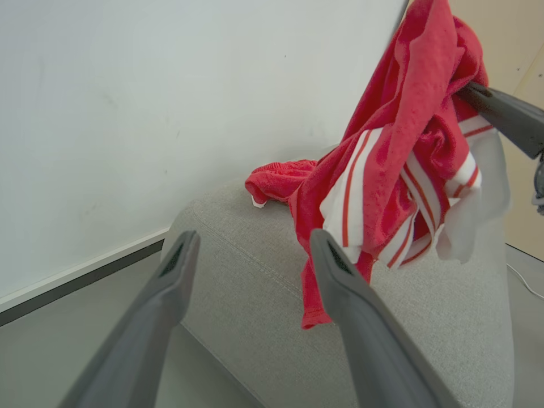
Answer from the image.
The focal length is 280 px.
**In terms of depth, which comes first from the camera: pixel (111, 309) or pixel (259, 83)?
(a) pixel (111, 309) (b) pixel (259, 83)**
a

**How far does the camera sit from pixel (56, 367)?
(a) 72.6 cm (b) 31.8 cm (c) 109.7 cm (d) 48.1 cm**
d

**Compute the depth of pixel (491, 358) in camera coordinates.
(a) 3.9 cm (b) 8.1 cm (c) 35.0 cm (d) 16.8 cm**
c

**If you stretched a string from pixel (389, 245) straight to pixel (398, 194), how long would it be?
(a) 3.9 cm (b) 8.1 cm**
a

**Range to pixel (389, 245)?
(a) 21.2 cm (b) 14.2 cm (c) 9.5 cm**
a

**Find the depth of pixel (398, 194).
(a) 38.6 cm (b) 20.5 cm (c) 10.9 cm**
b

